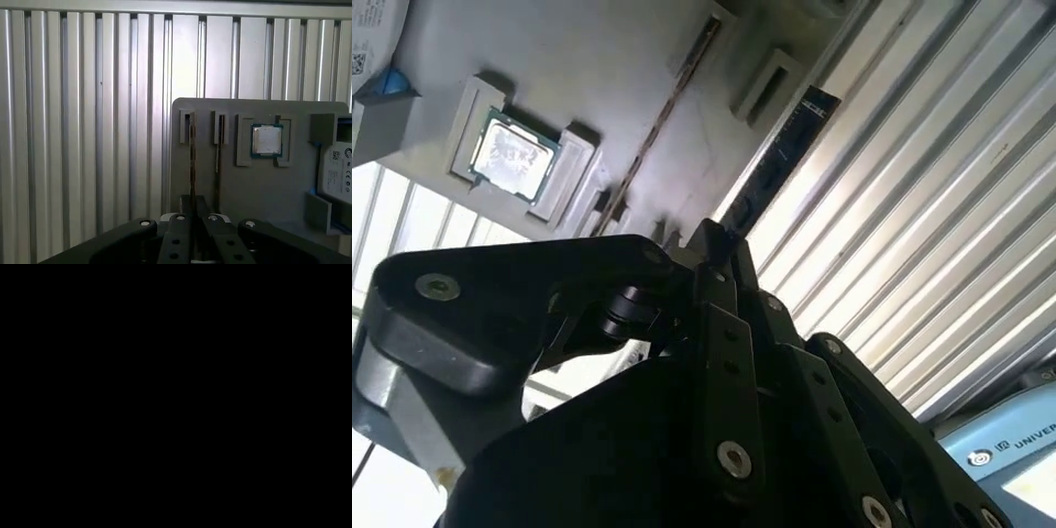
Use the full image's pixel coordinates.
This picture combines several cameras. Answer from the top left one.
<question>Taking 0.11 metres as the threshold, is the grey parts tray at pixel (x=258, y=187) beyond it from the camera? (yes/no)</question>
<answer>yes</answer>
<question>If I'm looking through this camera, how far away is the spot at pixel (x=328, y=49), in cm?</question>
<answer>around 25.0 centimetres</answer>
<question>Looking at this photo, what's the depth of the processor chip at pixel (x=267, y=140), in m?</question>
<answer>around 0.236 metres</answer>
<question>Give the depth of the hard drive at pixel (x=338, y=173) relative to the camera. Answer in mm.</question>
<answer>around 218 millimetres</answer>
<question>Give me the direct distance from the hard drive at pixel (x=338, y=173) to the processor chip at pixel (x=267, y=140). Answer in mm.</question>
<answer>around 76 millimetres</answer>
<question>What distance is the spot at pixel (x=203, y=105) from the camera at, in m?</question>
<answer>around 0.242 metres</answer>
